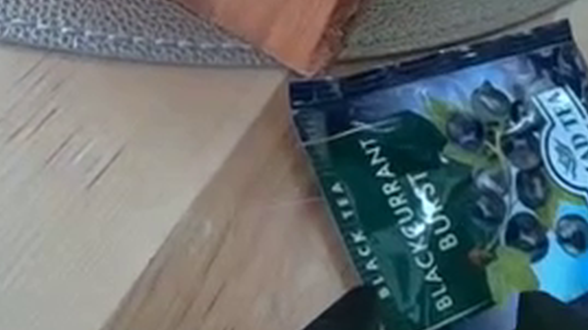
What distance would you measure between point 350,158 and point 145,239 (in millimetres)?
42

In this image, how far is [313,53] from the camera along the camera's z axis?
0.141 m

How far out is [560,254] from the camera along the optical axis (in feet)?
0.466

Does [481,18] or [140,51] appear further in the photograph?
[481,18]

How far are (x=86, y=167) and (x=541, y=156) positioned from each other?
9.2 centimetres

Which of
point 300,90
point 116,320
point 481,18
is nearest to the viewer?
point 116,320

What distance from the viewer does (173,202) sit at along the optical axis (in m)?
0.133

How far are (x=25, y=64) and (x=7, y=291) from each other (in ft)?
0.139

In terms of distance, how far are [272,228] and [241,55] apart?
36 millimetres

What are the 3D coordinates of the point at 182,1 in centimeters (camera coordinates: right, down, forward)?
(-2.1, -3.2, 14.6)

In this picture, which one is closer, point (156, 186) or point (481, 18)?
point (156, 186)

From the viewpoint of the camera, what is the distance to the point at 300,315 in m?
0.129

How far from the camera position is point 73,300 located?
0.123m

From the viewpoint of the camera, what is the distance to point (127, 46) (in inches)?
5.58

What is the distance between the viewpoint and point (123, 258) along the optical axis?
127 mm

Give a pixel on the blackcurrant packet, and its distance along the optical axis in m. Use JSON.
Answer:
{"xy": [486, 206], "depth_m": 0.142}

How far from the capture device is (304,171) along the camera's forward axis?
0.462 feet

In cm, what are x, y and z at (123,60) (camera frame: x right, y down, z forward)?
(-3.2, -2.0, 14.2)
